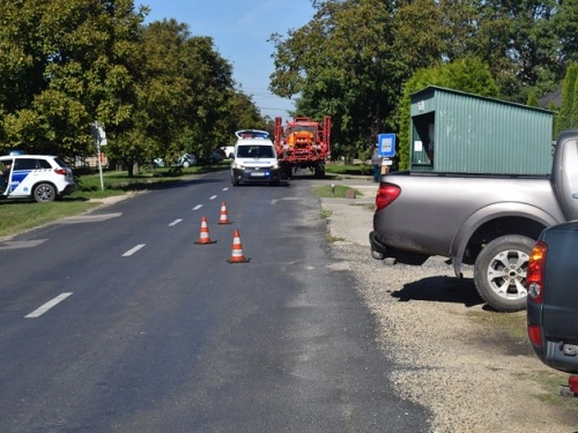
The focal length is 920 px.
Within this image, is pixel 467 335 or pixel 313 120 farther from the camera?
pixel 313 120

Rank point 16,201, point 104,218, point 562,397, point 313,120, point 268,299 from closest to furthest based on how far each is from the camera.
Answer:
point 562,397
point 268,299
point 104,218
point 16,201
point 313,120

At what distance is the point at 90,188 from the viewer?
41148 millimetres

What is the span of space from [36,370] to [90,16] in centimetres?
3292

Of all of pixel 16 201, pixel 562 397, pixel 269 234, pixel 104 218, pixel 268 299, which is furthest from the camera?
pixel 16 201

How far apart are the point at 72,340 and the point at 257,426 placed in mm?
3633

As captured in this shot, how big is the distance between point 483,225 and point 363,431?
471 cm

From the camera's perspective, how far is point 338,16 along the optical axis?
49983 millimetres

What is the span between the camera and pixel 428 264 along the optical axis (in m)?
14.7

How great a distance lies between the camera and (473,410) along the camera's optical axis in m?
6.74

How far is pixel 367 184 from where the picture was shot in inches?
1634

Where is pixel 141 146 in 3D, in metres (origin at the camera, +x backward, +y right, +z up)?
(-41.72, -6.66, 3.19)

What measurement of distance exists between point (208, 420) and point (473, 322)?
4.35 meters

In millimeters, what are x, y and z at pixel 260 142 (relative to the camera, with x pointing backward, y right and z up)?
(-39350, -1211, 3165)

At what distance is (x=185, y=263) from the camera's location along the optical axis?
15395 mm

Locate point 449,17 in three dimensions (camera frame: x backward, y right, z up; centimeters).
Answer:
(-5660, 990, 1229)

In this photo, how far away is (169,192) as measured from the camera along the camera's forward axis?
3815 cm

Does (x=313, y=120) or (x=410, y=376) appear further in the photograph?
(x=313, y=120)

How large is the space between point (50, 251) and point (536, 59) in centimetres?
5885

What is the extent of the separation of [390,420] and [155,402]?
1846 mm

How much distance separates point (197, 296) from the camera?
12.1 meters

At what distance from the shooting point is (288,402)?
702 cm

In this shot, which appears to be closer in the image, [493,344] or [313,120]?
[493,344]
